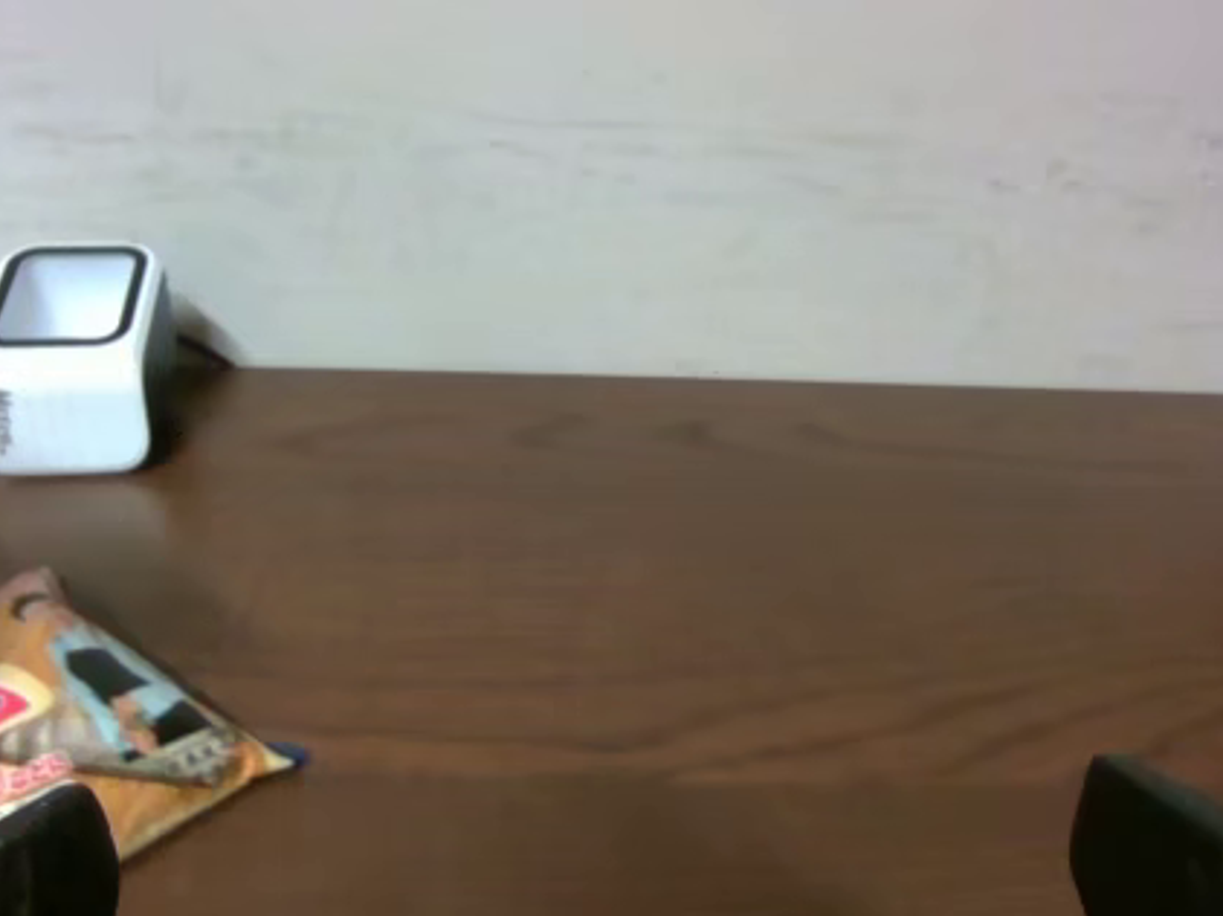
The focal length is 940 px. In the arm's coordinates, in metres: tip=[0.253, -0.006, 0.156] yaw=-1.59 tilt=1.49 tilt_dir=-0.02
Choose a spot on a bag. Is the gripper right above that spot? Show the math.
Bag: pixel (36, 729)
Going straight down, the gripper lands: below the picture
Gap right in the picture ≈ -0.163 m
Gap up in the picture ≈ 0.154 m
Picture right, in the arm's axes = (cos(yaw), sin(yaw)) = (cos(-1.59), sin(-1.59)) = (-0.019, -1.000)
Picture up, in the arm's axes = (-sin(yaw), cos(yaw)) = (1.000, -0.019)
Move = gap right × picture right + gap up × picture up = -0.163 × (-0.019, -1.000) + 0.154 × (1.000, -0.019) = (0.157, 0.160) m
Target = tip + move = (0.253, -0.006) + (0.157, 0.160) = (0.410, 0.154) m
Length of the move = √(0.157² + 0.160²) = 0.224 m
Lined up (within 0.02 m)? 0.224 ≥ 0.02, so no
